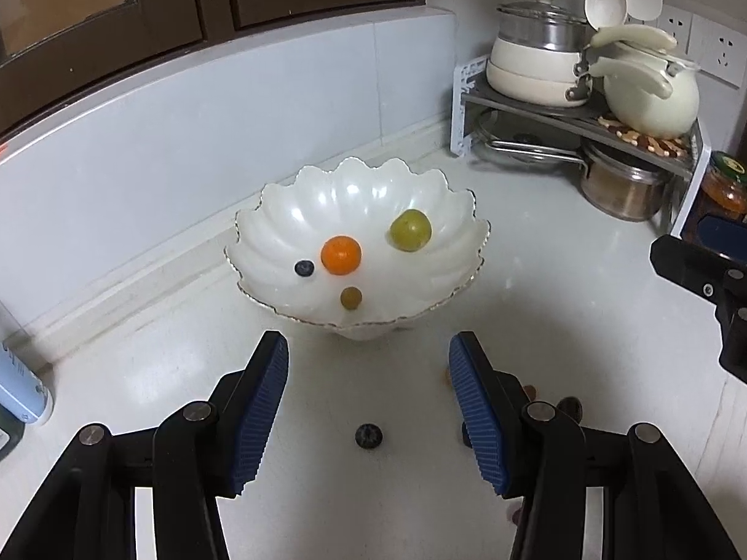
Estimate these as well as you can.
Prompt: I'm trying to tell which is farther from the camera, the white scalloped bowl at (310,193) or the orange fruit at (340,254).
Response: The white scalloped bowl.

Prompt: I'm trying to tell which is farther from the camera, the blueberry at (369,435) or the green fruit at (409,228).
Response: The green fruit.

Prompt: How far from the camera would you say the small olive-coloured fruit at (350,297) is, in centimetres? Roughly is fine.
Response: 39 cm.

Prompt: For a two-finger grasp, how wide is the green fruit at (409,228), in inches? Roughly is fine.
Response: 2 in.

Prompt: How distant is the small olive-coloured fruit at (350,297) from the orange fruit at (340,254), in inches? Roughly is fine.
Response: 2 in.

